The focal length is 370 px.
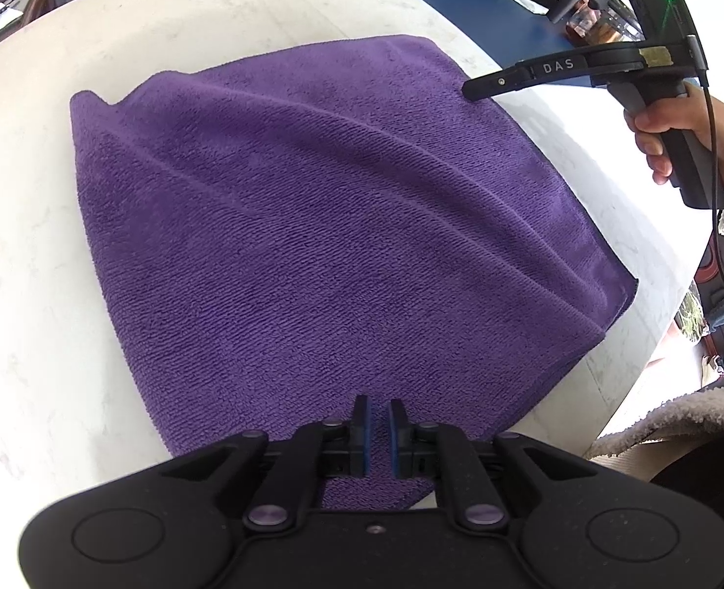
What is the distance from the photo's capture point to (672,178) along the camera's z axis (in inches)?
8.47

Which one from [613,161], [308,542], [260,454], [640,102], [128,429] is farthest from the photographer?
[613,161]

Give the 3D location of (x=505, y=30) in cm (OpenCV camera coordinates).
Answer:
(18.9, -36.8, 37.5)

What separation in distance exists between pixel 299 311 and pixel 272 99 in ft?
0.464

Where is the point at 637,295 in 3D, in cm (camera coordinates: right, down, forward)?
(24.2, -0.4, 25.6)

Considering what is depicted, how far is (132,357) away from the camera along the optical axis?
14.0 cm

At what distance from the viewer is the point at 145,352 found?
5.61 inches

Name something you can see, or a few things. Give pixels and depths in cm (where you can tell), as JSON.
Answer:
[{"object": "purple terry towel", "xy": [320, 240], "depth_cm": 18.4}, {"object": "white marble counter", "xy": [31, 280]}]

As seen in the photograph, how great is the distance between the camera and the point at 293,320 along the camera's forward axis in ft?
0.547

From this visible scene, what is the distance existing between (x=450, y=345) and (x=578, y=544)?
0.144 metres

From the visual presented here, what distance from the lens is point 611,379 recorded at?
214 millimetres

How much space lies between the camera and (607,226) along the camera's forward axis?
0.900ft

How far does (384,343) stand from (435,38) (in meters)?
0.327

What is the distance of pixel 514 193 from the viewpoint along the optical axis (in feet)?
0.778

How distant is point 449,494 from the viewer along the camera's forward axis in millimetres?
62

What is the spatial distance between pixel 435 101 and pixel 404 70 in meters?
0.043

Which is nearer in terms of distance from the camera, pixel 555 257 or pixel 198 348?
pixel 198 348

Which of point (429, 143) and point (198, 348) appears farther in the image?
point (429, 143)
